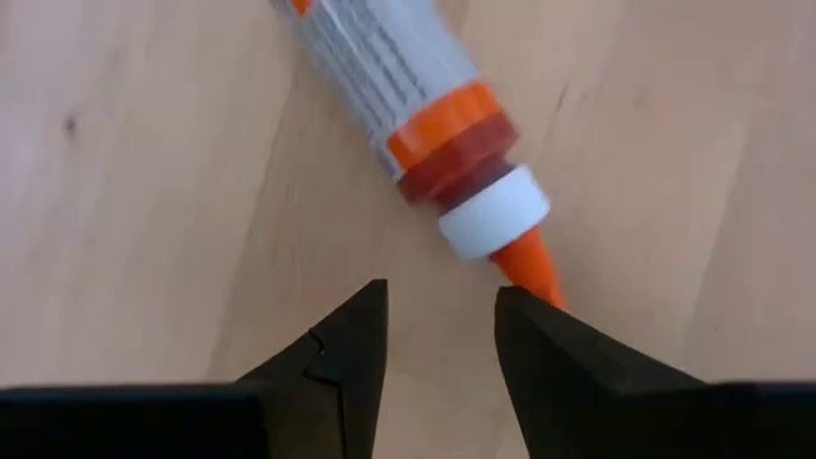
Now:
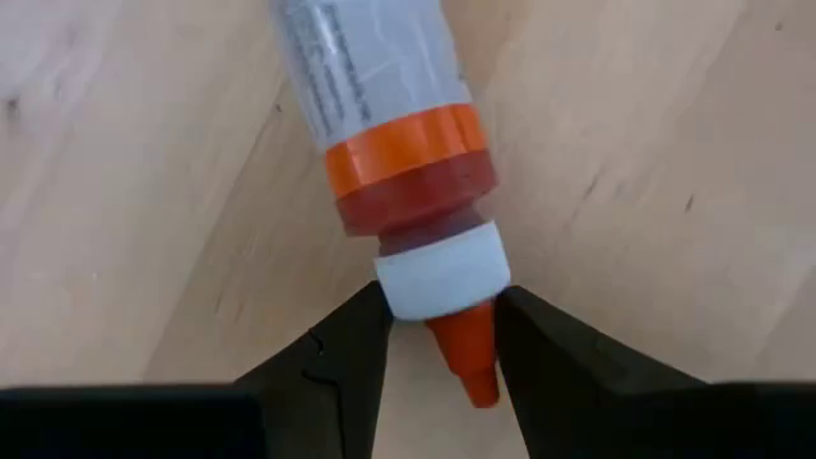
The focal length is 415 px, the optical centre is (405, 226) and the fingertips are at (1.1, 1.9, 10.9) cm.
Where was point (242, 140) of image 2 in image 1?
[269, 127]
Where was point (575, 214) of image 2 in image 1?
[553, 125]
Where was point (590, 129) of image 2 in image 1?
[549, 56]
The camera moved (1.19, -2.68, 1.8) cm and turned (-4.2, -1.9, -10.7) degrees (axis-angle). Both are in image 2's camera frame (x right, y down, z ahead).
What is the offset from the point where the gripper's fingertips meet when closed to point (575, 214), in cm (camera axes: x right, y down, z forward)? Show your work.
Same point in image 1: (553, 125)
Lens distortion: small
With the camera's turn undone = (553, 125) rotated by (4.2, 1.9, 10.7) degrees = (591, 123)
Parallax in y = 123 − 214 = -91 px
Pixels from centre = 123 − 226 = -103 px
Depth = (focal length × move down − pixels from centre × move ahead) ÷ parallax = (415 × (-2.68) − (-103) × 1.8) ÷ (-91) = (-1112.2 − (-185.4)) ÷ (-91) = -926.8 ÷ (-91) = 10.2 cm
Right of the camera = (x − centre x) × depth ÷ focal length = (575 − 405) × 10.2 ÷ 415 = 4.2 cm
Down from the camera = (y − centre y) × depth ÷ focal length = (214 − 226) × 10.2 ÷ 415 = -0.3 cm
From the fingertips = (right, down, depth) − fingertips = (4.2, -0.3, 10.2) − (1.1, 1.9, 10.9) = (3.1, -2.2, -0.7) cm
If I closed now, would that point be between the fingertips? no
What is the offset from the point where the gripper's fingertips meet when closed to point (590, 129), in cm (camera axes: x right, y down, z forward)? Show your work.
Same point in image 1: (549, 56)
Lens distortion: small
With the camera's turn undone = (549, 56) rotated by (4.2, 1.9, 10.7) degrees = (603, 50)
Parallax in y = 50 − 129 = -79 px
Pixels from centre = 50 − 226 = -176 px
Depth = (focal length × move down − pixels from centre × move ahead) ÷ parallax = (415 × (-2.68) − (-176) × 1.8) ÷ (-79) = (-1112.2 − (-316.8)) ÷ (-79) = -795.4 ÷ (-79) = 10.1 cm
Right of the camera = (x − centre x) × depth ÷ focal length = (590 − 405) × 10.1 ÷ 415 = 4.5 cm
Down from the camera = (y − centre y) × depth ÷ focal length = (129 − 226) × 10.1 ÷ 415 = -2.4 cm
From the fingertips = (right, down, depth) − fingertips = (4.5, -2.4, 10.1) − (1.1, 1.9, 10.9) = (3.4, -4.3, -0.8) cm
If I closed now, would that point be between the fingertips? no
